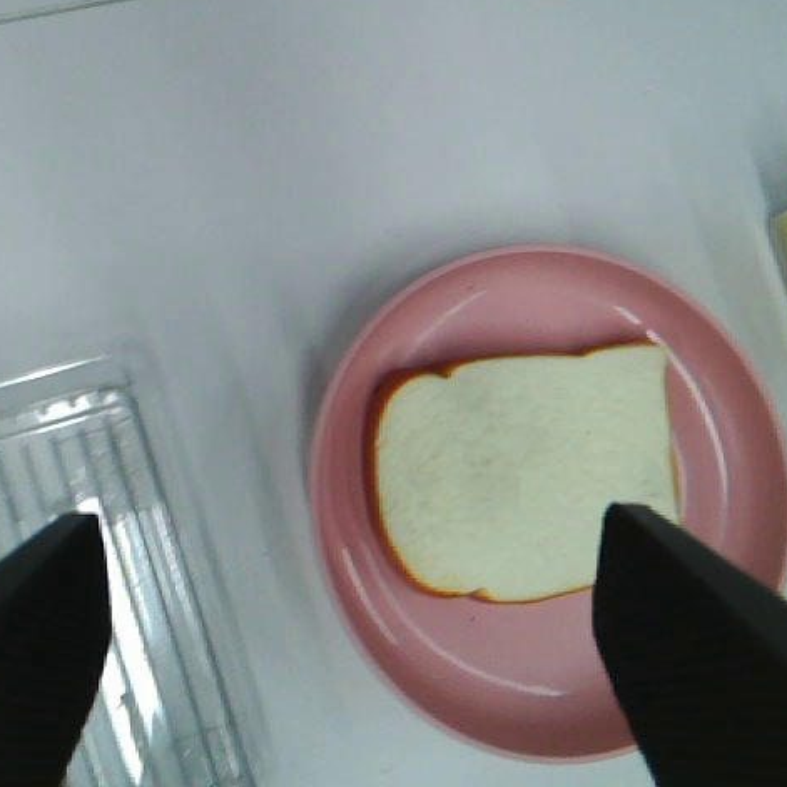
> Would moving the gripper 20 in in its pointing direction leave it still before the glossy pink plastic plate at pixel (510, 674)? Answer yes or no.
no
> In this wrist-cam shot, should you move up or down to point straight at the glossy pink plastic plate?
down
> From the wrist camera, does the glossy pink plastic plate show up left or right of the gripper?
right
